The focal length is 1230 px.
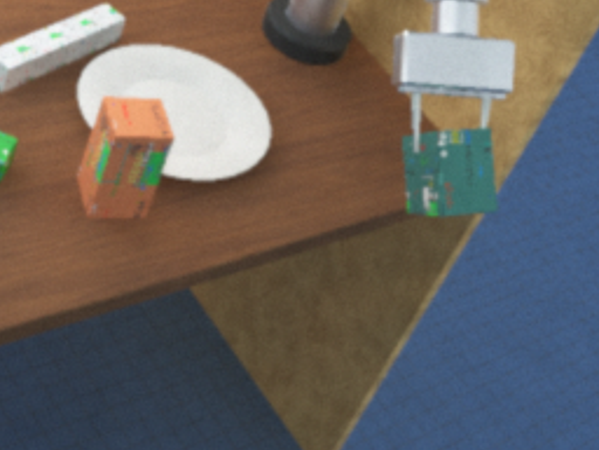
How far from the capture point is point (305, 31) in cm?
174.1

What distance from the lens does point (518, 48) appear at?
160.0 centimetres

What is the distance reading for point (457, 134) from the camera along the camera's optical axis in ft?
4.427

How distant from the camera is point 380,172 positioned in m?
1.638

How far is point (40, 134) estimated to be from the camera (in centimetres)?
147.4

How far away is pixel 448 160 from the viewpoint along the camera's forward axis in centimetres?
134.9

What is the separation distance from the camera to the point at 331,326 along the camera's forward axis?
2.048m

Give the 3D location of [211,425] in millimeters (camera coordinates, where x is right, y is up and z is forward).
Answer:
(-148, -341, 2162)

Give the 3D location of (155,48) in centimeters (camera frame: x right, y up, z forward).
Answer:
(-18.9, 23.3, 163.0)

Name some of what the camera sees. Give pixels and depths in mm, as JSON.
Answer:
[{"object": "plate", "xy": [195, 104], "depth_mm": 1601}, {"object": "box", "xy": [52, 48], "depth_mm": 1529}]

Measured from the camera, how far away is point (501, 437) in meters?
2.361
